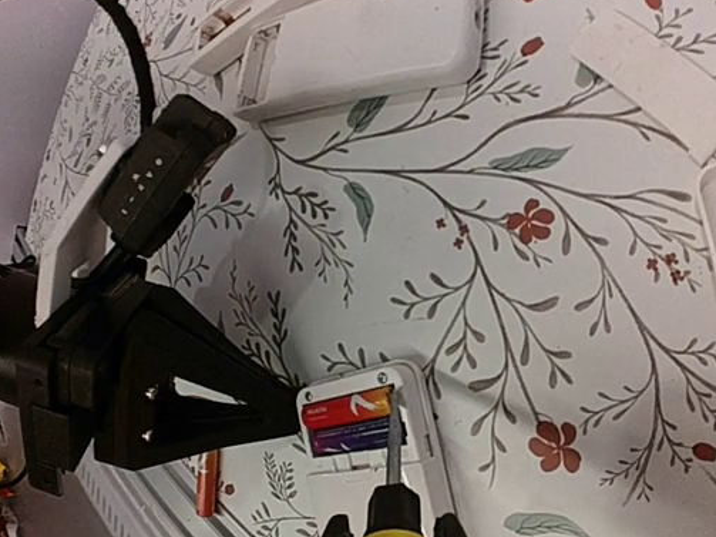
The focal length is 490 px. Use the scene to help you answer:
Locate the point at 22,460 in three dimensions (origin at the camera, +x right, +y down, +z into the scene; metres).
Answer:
(-0.435, 0.239, 0.488)

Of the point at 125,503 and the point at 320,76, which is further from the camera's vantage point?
the point at 125,503

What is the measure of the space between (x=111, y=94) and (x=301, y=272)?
315 mm

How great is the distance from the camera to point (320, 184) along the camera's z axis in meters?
0.21

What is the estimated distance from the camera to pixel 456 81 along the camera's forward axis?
170 millimetres

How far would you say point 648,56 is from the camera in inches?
5.04

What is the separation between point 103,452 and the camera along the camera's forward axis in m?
0.17

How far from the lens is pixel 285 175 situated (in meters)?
0.23

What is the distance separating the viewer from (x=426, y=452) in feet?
0.51

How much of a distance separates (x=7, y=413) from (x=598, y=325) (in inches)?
28.03

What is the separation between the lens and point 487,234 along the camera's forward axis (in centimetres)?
16.2

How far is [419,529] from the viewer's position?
0.08 meters

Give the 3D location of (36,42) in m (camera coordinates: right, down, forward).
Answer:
(-0.415, -0.291, 0.486)

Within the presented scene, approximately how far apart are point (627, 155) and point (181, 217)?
152mm

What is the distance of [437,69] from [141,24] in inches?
13.70

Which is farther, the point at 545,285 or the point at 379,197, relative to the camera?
the point at 379,197

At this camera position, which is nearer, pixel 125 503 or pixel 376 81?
pixel 376 81

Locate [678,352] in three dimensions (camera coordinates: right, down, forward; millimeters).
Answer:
(93, 24, 119)

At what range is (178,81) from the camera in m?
0.31

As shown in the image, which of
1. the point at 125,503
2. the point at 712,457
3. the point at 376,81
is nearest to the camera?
the point at 712,457

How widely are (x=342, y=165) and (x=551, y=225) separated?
3.72 inches

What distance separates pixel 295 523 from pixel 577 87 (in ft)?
0.70

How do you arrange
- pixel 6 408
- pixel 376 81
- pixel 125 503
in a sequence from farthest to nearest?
pixel 6 408 → pixel 125 503 → pixel 376 81
